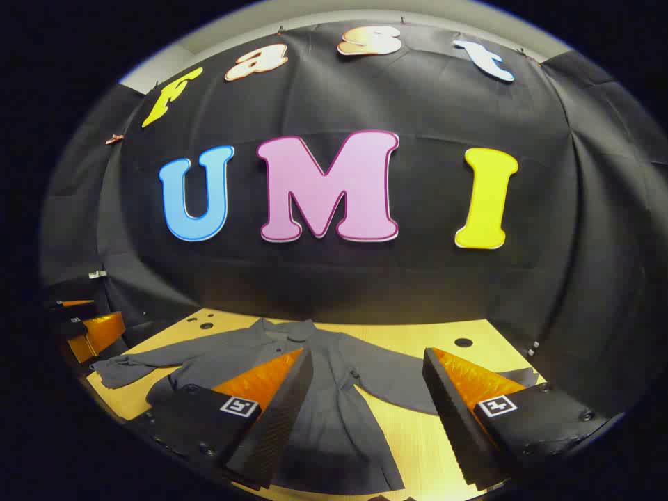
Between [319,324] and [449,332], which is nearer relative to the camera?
[449,332]

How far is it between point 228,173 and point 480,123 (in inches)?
27.18

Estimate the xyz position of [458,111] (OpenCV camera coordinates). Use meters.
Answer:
(0.296, -0.412, 0.400)

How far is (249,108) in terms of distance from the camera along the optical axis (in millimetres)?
467

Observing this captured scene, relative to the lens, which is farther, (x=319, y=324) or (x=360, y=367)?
(x=319, y=324)

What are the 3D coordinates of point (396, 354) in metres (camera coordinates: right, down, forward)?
(0.150, 0.297, 0.489)

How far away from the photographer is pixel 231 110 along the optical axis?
0.471m

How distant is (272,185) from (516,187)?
65.6cm

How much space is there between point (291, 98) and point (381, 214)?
43.0cm

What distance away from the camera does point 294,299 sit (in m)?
0.668

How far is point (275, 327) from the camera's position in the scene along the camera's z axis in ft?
2.141

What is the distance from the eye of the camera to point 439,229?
51.9 cm

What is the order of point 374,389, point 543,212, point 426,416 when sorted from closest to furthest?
1. point 426,416
2. point 374,389
3. point 543,212

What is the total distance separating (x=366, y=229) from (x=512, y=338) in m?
0.701

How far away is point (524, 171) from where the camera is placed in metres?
0.416

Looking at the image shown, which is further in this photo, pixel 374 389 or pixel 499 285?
pixel 499 285

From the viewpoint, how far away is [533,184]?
0.420m

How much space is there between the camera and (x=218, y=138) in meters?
0.497

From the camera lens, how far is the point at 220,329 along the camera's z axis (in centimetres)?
64.8

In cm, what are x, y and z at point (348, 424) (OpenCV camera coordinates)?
(0.9, 32.6, 26.2)

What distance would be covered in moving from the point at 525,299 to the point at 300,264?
2.443 feet

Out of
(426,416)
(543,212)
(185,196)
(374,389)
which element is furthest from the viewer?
(185,196)

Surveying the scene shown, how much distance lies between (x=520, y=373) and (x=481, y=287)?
1.123 ft
